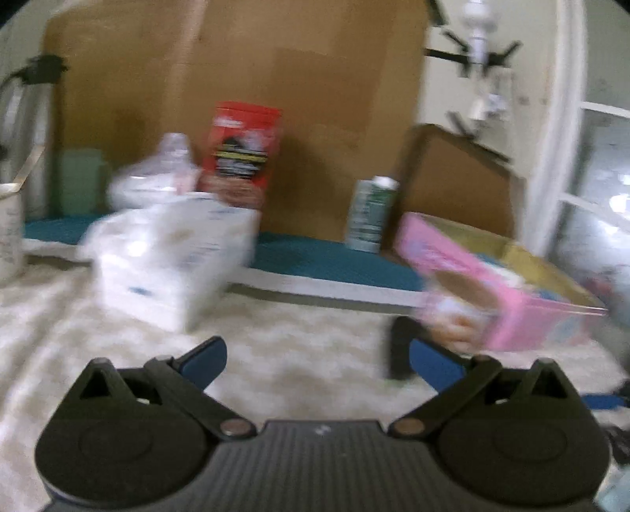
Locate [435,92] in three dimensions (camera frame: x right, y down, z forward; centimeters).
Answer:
(21.5, -34.0, 45.3)

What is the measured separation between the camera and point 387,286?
0.35m

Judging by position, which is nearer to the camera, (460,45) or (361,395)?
(361,395)

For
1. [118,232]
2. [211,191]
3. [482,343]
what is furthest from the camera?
[211,191]

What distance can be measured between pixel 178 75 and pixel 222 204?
299 millimetres

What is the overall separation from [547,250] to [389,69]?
0.57 m

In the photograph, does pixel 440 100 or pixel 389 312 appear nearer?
pixel 389 312

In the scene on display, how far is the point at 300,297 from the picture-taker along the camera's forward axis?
0.909ft

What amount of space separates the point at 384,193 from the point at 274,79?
0.26 metres

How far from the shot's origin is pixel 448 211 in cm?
53.9

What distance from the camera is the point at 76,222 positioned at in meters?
0.30

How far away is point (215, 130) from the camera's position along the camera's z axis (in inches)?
12.77

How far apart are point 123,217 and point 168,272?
0.06 metres

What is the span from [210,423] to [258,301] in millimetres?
196

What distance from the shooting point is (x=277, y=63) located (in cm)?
37.6

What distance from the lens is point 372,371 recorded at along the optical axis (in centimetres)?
20.4

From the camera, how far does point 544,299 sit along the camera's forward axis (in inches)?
9.72

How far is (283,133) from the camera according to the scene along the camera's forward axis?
0.43 m

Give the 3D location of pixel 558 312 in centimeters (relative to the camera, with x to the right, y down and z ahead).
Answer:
(27.8, 4.9, 26.0)

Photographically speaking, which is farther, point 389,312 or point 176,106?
point 176,106

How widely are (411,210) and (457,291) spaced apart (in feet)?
1.02

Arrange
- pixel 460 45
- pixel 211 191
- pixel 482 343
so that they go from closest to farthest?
pixel 482 343, pixel 211 191, pixel 460 45

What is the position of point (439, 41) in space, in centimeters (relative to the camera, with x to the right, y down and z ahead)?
(22.7, -44.4, 40.4)
